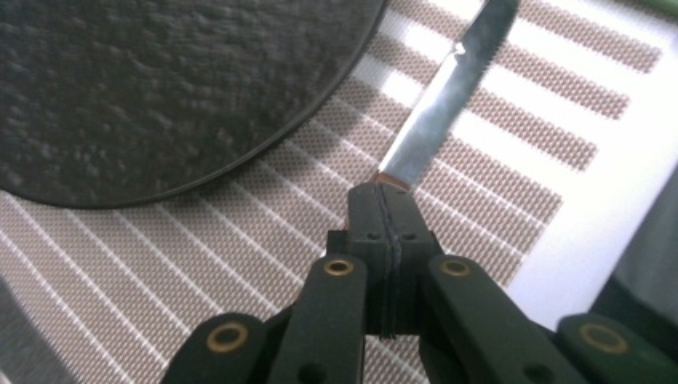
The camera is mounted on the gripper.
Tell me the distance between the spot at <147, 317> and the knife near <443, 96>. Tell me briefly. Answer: Around 0.140 m, point to point.
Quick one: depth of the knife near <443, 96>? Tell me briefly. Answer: About 0.133 m.
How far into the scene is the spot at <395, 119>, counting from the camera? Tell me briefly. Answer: Maybe 0.134 m.
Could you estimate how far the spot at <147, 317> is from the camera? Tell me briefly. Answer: 0.129 m, roughly.
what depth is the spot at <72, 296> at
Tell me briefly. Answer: I'd say 0.135 m.
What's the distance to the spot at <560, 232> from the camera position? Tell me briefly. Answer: Estimated at 0.116 m.
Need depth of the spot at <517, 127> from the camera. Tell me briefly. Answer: Approximately 0.127 m.
